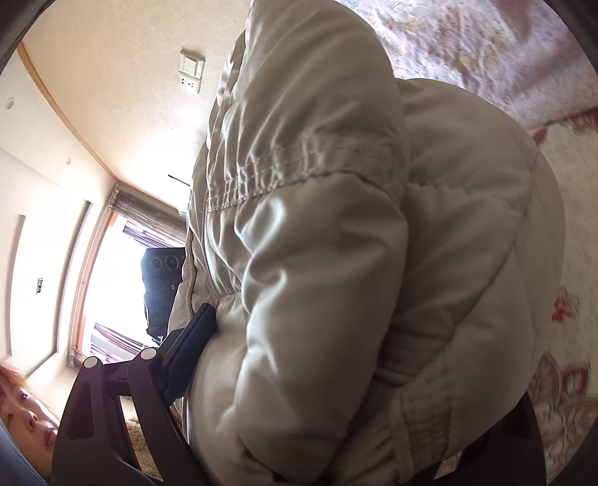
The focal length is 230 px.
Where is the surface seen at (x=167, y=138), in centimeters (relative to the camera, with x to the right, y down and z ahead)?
(-64.9, -51.9, 91.8)

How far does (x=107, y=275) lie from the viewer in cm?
208.9

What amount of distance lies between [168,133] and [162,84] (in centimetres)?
32.8

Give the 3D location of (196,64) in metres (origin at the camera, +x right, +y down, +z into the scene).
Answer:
(-0.305, -0.536, 0.483)

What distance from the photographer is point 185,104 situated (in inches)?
26.48

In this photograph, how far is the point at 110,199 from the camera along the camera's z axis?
1960 millimetres

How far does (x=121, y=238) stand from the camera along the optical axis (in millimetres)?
2202

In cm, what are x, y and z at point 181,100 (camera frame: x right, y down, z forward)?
(-43.4, -52.9, 65.4)

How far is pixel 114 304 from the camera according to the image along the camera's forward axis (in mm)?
2071

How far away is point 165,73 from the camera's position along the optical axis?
517mm

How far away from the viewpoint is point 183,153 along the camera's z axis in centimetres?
102.9

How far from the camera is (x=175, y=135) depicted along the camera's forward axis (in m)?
0.883

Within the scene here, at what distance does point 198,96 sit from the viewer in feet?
2.059
